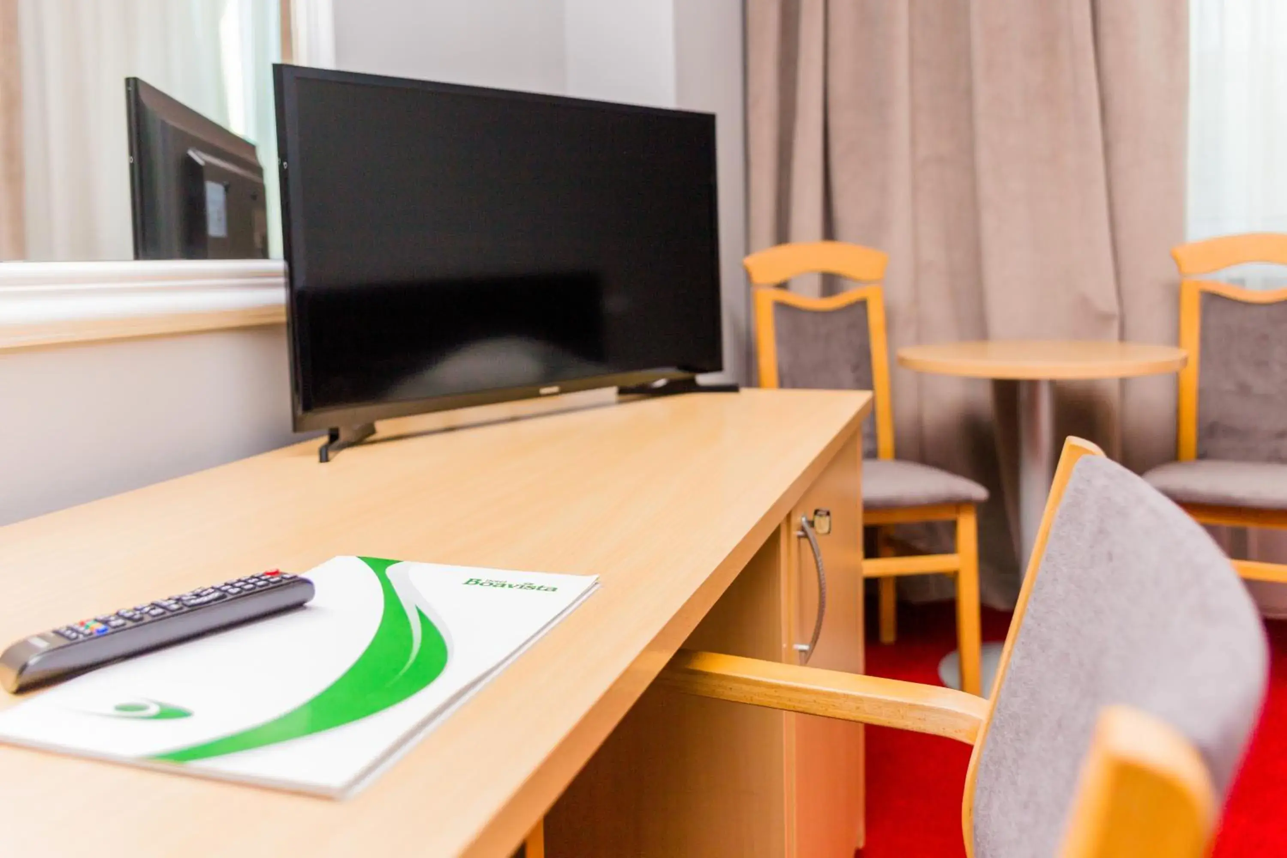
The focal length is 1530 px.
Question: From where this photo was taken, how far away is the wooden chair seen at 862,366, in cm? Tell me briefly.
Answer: It's 335cm away.

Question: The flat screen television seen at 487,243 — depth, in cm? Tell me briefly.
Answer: Estimated at 218cm.

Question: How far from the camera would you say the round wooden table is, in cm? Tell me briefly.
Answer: 308cm or so.

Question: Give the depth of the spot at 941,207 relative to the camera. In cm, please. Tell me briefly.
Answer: The camera is 354cm from the spot at 941,207.

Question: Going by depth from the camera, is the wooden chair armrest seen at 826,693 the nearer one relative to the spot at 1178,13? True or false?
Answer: true

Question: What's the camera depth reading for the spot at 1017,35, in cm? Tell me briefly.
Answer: About 337cm from the camera.

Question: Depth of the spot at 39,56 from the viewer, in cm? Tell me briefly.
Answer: Approximately 183cm.

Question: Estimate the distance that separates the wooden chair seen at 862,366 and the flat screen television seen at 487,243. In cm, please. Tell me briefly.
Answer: Straight line: 137cm.

